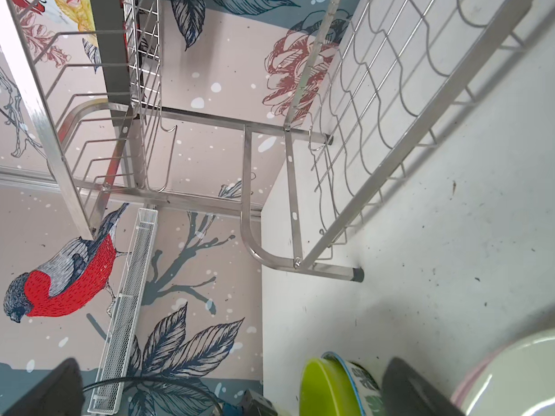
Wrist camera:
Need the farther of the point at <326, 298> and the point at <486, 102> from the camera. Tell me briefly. The more distant is the point at <326, 298>.
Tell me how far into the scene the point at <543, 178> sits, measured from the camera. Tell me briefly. I'd estimate 219 mm.
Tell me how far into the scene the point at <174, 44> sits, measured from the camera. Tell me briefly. Close to 574 mm.
